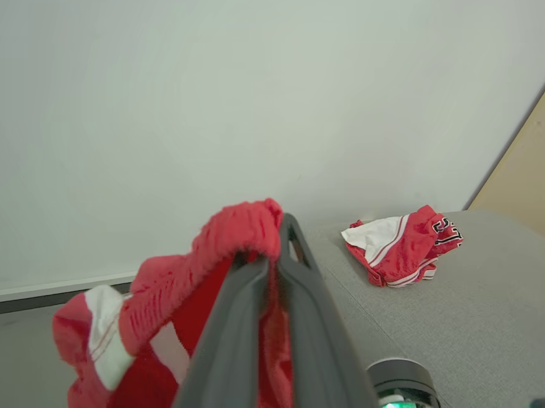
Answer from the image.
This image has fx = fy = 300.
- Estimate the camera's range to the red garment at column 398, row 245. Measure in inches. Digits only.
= 23.1
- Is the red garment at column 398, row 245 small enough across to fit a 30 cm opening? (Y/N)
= Y
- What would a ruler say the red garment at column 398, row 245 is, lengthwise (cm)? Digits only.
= 19.6
